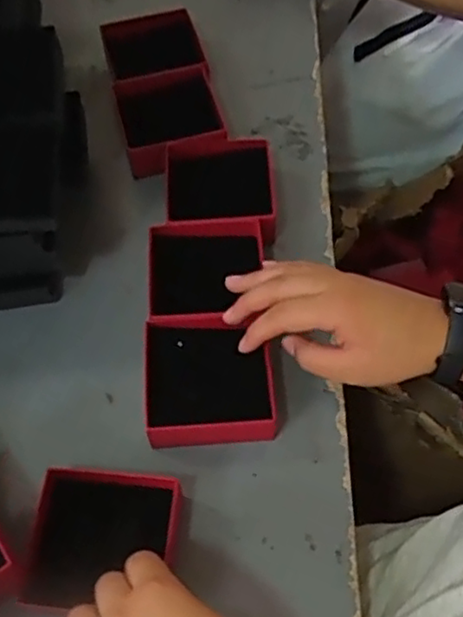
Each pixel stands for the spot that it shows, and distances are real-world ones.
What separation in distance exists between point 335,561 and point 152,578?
146mm

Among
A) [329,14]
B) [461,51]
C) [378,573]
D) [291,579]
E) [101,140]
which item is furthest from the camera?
[329,14]

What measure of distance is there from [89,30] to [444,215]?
0.49 meters

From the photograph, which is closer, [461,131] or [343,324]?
[343,324]

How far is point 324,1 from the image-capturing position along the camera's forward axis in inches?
41.26

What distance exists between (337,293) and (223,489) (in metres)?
0.15

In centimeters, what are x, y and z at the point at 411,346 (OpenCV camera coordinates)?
(11.4, 2.5, 42.3)

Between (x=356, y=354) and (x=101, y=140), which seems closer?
(x=356, y=354)

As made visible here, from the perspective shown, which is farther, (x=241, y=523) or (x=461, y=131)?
(x=461, y=131)

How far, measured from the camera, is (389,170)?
95.7cm

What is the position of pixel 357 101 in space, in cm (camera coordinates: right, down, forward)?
(16.8, -27.1, 92.4)

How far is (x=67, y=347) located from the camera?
1.717 feet

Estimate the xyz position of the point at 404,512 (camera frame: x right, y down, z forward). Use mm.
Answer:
(186, 220, 703)

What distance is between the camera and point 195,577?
1.354 ft

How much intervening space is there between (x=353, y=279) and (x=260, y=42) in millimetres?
371

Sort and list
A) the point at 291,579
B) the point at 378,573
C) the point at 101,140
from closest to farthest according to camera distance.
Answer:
the point at 291,579, the point at 378,573, the point at 101,140

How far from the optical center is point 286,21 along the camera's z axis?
738mm

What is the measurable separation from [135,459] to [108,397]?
56 millimetres

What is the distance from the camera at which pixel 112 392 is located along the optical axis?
493 millimetres

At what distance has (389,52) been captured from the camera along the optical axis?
3.016 ft

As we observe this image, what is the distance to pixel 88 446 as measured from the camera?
465 mm

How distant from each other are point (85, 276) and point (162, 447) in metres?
0.17

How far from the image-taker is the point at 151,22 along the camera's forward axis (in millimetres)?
682
